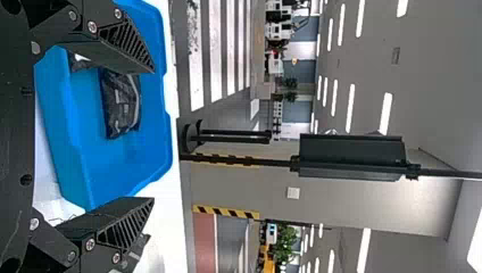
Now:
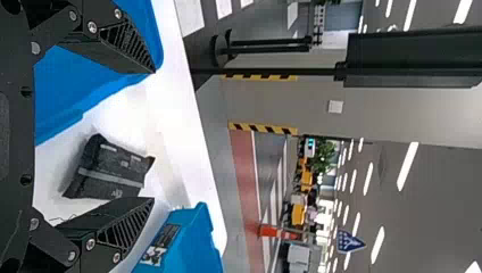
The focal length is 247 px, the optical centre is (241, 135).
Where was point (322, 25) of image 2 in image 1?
[280, 117]
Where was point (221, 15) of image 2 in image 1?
[194, 107]
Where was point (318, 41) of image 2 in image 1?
[277, 130]
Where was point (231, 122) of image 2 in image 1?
[195, 204]
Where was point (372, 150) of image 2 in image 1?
[331, 236]
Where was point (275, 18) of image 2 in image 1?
[240, 112]
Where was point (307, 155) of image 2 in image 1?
[269, 241]
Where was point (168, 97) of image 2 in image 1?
[162, 187]
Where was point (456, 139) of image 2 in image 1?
[396, 225]
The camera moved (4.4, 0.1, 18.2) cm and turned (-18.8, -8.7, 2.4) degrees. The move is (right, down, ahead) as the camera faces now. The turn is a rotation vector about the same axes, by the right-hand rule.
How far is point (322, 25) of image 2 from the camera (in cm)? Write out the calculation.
Same point in image 1: (280, 117)
Lens distortion: small
Corrected for the turn = (280, 117) rotated by (18.8, 8.7, -2.4) degrees = (322, 25)
Parallax in x = 322 - 322 = 0 px, too small to triangulate
Depth by eye ≈ 1009.1 cm
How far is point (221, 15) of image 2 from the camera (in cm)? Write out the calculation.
Same point in image 1: (194, 107)
Lens distortion: small
Corrected for the turn = (194, 107) rotated by (18.8, 8.7, -2.4) degrees = (227, 21)
Parallax in x = 227 - 221 = 6 px, too small to triangulate
Depth by eye ≈ 246.9 cm
